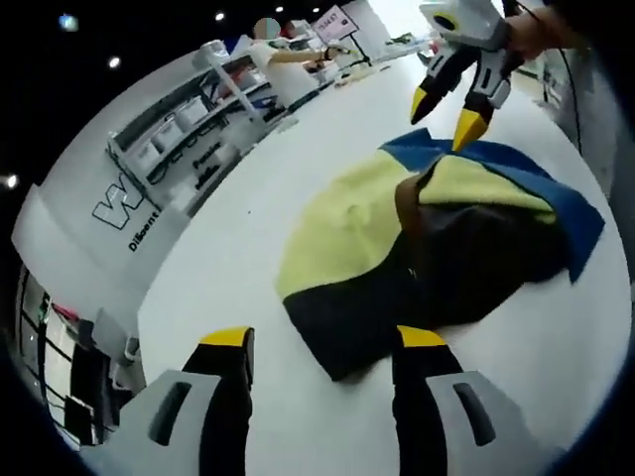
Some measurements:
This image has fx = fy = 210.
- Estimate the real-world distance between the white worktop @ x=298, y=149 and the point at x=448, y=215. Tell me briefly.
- roughly 500 millimeters
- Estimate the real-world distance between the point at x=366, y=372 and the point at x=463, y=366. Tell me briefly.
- roughly 68 millimeters
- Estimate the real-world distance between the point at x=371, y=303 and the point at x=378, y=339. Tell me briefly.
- roughly 26 millimeters
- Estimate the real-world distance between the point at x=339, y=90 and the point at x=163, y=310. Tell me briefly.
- roughly 1290 millimeters
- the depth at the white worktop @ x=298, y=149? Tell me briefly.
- Depth: 537 millimeters.
